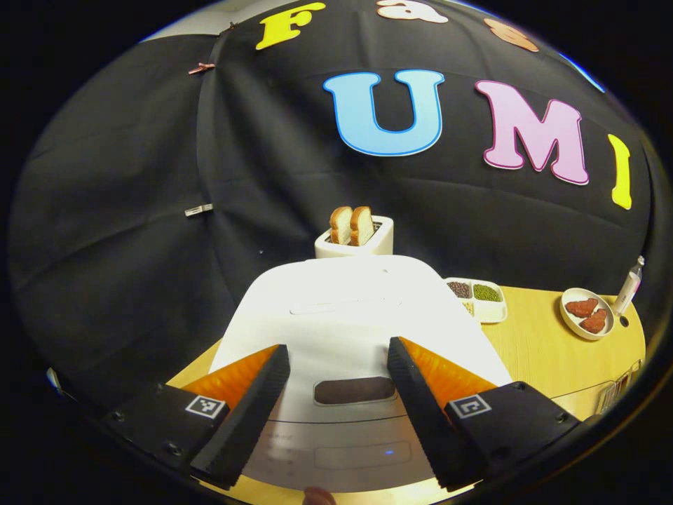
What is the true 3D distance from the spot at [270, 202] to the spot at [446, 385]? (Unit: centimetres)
71.5 centimeters.

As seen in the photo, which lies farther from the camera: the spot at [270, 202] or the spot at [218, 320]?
The spot at [218, 320].

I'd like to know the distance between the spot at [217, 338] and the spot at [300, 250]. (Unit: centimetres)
57.7 centimeters.

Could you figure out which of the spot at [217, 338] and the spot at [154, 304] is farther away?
The spot at [217, 338].

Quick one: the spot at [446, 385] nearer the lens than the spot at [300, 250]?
Yes.

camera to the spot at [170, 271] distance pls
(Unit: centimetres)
61.9 centimeters.

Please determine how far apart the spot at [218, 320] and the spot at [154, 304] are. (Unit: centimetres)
30.9 centimeters.

